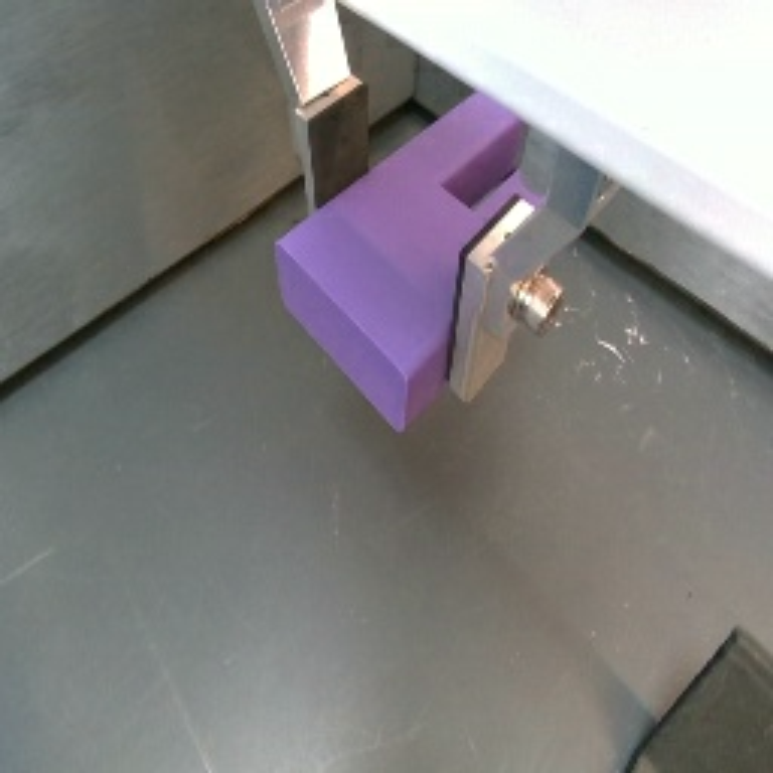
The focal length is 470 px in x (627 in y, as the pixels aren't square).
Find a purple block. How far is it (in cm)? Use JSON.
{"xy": [372, 276], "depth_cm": 12.9}
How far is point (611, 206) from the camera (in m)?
0.24
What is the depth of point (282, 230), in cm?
26.5
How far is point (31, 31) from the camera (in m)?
0.21
